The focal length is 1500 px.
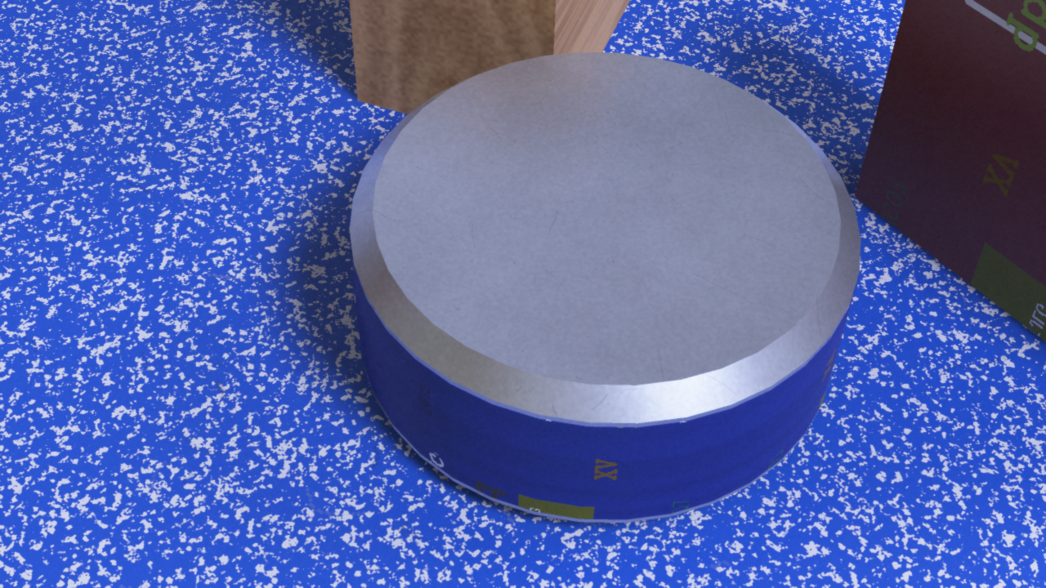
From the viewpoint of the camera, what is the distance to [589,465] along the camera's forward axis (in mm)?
230

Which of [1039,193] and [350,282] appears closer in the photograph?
[1039,193]

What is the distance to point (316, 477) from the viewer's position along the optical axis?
25.2cm

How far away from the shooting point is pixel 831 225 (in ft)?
0.80

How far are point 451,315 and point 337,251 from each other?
0.06 meters

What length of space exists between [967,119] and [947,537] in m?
0.07

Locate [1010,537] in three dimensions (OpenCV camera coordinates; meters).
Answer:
(0.080, 0.040, 0.247)

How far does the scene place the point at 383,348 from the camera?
24.0cm

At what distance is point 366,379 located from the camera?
0.27 m

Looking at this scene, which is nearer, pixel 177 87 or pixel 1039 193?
pixel 1039 193

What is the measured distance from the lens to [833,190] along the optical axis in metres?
0.25

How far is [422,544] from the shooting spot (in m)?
0.24

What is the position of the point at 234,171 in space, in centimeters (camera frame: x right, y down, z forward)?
(-5.8, -2.5, 30.0)

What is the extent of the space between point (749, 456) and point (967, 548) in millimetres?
40

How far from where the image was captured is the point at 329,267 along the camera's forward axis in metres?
0.28

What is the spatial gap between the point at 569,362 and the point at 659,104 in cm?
6.1

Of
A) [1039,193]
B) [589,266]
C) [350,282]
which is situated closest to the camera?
[589,266]

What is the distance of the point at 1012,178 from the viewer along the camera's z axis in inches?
10.28

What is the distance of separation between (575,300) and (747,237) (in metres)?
0.03

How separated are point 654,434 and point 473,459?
0.03 meters

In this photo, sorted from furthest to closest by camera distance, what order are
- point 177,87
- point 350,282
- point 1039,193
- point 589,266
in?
point 177,87, point 350,282, point 1039,193, point 589,266

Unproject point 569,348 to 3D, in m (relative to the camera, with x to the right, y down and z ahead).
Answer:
(0.007, 0.008, 0.226)

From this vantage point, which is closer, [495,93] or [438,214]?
[438,214]
